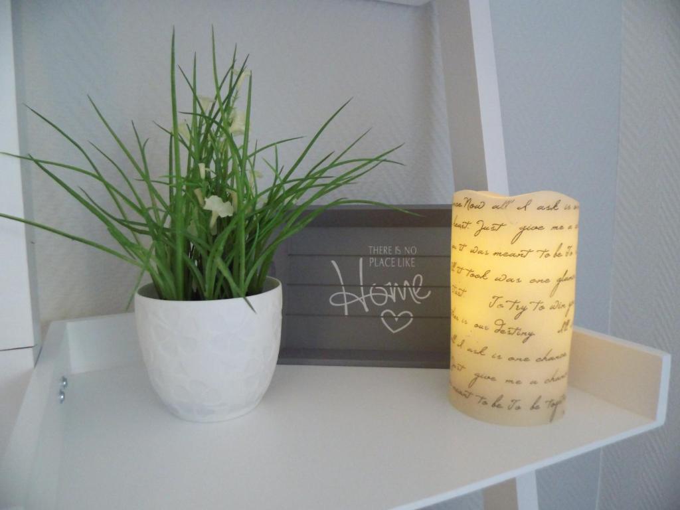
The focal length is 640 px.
farthest of the gray wooden sign located at (368, 288) and the cream pillar candle located at (512, 304) = gray wooden sign
spatial distance the cream pillar candle located at (512, 304) to the gray wooden sign located at (368, 288) (mm) = 153
the white ceramic pot located at (209, 351) distance from lens (mm) = 424
point (527, 297)-point (344, 75) closer to camera = point (527, 297)
